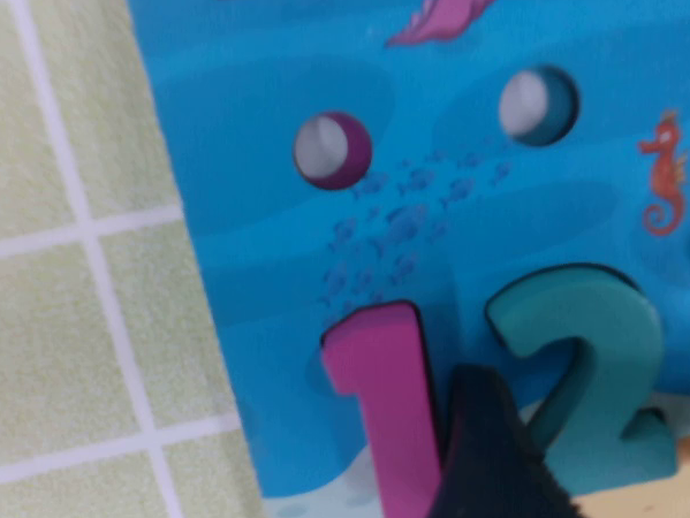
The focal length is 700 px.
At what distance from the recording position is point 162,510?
13.4 centimetres

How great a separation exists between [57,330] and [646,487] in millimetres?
111

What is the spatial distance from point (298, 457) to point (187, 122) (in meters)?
0.060

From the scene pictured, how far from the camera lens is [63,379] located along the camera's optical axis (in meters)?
0.128

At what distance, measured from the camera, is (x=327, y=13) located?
0.350 ft

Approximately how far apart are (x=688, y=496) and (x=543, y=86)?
0.080 metres

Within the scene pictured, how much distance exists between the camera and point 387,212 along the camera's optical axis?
0.370 ft

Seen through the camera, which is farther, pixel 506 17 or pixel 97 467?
pixel 97 467

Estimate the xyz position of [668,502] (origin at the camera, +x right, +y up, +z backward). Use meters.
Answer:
(0.060, -0.045, -0.130)

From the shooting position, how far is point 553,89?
0.366ft

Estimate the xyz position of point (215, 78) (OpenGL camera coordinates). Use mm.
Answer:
(-20, 28, -108)

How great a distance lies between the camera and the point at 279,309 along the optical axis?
0.116m

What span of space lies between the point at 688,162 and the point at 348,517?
0.277ft

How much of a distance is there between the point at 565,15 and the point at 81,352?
99mm

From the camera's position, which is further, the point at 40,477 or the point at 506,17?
the point at 40,477

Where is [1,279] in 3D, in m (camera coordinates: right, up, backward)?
(-0.060, -0.004, -0.124)

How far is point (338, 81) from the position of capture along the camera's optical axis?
109 mm

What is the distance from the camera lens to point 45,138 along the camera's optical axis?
119 millimetres

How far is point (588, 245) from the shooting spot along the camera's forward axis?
11.5 centimetres

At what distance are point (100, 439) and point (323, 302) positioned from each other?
0.051 meters
